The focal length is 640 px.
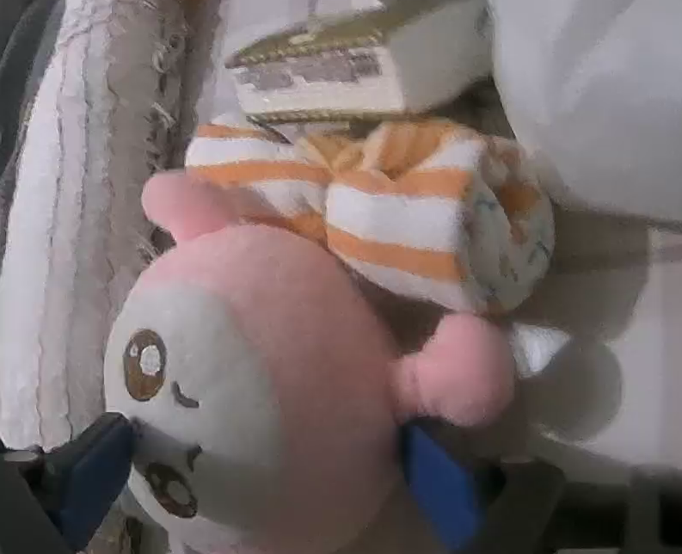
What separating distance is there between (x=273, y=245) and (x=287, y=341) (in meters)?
0.03

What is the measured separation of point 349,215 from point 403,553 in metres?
0.10

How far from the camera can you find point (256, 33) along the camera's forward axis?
28.2 centimetres

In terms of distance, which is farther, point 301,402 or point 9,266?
point 9,266

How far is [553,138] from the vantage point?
0.14 metres

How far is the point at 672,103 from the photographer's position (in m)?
0.11

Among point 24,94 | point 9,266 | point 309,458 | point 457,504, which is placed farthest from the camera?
point 24,94

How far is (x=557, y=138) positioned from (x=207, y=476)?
104 millimetres

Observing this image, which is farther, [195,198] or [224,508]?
[195,198]

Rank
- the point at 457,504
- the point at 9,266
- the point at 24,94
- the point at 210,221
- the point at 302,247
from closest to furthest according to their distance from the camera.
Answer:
the point at 457,504 → the point at 302,247 → the point at 210,221 → the point at 9,266 → the point at 24,94

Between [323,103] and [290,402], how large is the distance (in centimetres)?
9.6

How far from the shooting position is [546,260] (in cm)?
15.5

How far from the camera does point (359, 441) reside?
0.13 metres

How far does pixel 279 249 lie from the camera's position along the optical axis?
0.473 feet

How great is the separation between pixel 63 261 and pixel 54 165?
0.05 meters

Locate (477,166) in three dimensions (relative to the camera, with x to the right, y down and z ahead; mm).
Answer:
(30, -24, 139)

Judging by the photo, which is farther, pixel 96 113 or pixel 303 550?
pixel 96 113

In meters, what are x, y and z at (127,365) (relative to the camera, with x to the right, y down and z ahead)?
(-0.048, 0.020, 0.139)

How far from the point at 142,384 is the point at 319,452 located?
42 mm

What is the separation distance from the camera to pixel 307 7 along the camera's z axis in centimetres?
26.6

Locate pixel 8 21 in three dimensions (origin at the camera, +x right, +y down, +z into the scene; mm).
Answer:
(-282, -224, 472)

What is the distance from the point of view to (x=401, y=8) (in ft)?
0.60

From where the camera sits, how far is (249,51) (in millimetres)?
201
